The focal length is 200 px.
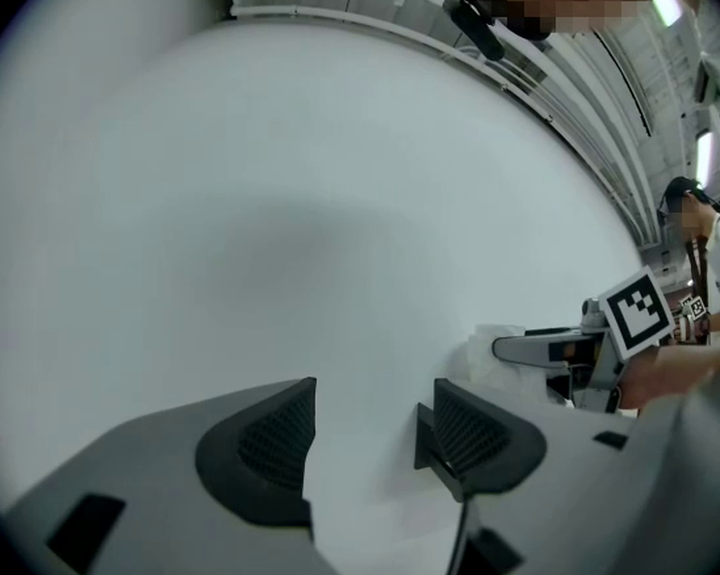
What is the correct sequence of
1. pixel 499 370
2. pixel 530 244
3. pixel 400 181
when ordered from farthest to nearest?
pixel 530 244 → pixel 400 181 → pixel 499 370

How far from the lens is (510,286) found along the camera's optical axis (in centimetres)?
30.3

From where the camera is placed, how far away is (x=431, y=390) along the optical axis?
228mm

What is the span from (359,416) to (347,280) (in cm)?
16.0

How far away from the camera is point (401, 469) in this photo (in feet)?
0.643

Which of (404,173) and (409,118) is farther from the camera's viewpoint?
(409,118)

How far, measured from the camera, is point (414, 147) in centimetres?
32.8

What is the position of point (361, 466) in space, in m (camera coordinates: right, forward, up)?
(-0.001, 0.188, -0.213)

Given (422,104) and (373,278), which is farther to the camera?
(422,104)

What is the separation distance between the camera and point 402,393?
0.220 metres

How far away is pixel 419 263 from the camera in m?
0.266

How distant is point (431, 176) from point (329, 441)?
429 mm

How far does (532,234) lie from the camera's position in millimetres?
365

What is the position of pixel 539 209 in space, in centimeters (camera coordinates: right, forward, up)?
(49.5, 40.7, 22.0)

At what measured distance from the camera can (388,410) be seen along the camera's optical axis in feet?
0.694

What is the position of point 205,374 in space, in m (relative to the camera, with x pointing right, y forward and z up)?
(-0.167, 0.176, -0.093)

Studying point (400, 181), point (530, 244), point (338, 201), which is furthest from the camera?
point (530, 244)

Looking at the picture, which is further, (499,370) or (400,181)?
(400,181)

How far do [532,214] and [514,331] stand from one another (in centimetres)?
40.6

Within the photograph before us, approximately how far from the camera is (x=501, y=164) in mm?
406

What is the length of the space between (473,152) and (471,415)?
548 millimetres

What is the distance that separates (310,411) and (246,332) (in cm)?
15.0

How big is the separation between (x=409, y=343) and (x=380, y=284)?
0.270 ft
